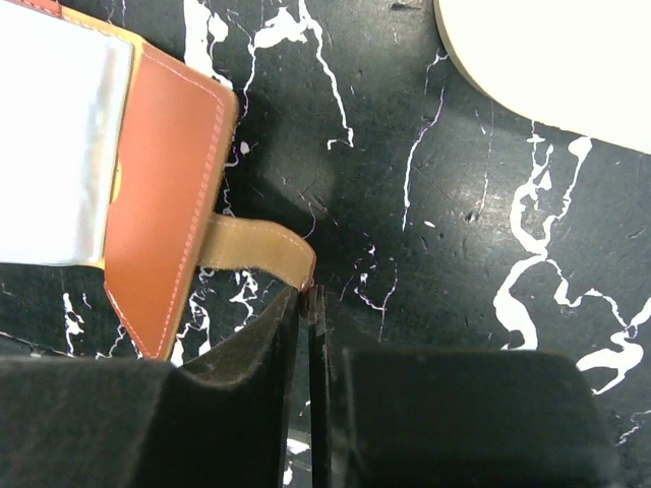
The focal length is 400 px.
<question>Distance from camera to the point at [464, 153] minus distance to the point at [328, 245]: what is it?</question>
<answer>Depth difference is -25mm.</answer>
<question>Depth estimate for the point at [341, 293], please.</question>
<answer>It's about 178mm away.</answer>
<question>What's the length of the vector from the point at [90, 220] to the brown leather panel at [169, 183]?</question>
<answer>The distance is about 54mm.</answer>
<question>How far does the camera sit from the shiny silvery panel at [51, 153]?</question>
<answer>I'd estimate 147mm.</answer>
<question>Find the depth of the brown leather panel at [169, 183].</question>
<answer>The depth is 131mm.</answer>
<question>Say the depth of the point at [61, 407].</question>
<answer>31mm, roughly.</answer>
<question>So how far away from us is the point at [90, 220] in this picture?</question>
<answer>That's 161mm.</answer>
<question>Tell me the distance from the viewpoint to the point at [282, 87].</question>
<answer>I'd estimate 148mm.</answer>
